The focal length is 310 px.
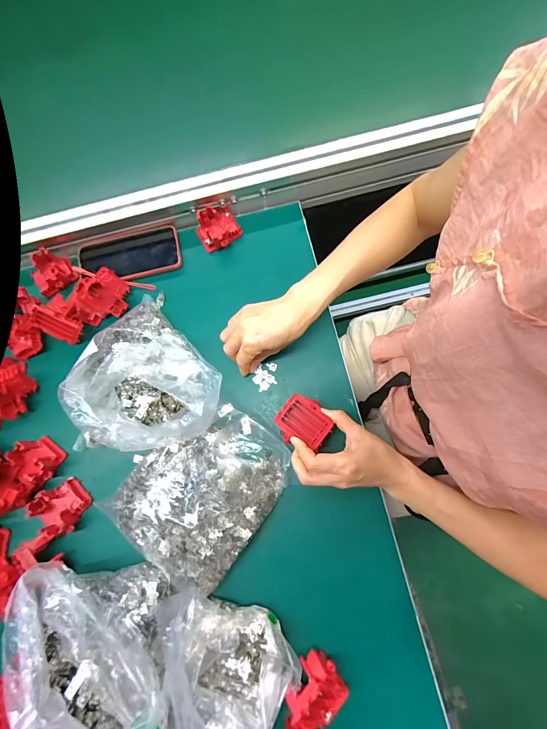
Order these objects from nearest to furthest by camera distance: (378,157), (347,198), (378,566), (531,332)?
(531,332)
(378,566)
(378,157)
(347,198)

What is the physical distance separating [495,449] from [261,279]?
15.82 inches

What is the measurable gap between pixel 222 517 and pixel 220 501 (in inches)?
0.73

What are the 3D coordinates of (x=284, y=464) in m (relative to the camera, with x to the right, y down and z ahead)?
(0.015, 0.133, 0.413)

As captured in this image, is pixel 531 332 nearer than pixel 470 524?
Yes

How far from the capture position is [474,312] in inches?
9.81

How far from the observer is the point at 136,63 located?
1.018 meters

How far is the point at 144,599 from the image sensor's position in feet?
1.168

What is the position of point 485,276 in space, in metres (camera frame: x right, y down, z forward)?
(0.163, -0.068, 0.240)

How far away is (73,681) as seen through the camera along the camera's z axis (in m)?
0.329

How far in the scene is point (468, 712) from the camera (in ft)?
3.015

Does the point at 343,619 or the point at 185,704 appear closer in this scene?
the point at 185,704

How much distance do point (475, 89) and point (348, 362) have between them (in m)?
1.391

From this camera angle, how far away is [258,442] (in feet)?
1.423

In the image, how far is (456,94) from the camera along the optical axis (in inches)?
48.41

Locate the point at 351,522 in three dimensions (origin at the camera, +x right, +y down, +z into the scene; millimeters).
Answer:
(102, 207, 409)

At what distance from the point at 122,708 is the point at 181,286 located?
1.643 feet

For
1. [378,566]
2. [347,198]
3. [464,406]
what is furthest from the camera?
[347,198]

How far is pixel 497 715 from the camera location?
0.927m

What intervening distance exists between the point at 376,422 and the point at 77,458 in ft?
1.601

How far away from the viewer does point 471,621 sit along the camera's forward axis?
99.4 cm

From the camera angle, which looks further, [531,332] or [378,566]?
[378,566]

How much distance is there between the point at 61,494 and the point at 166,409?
177mm
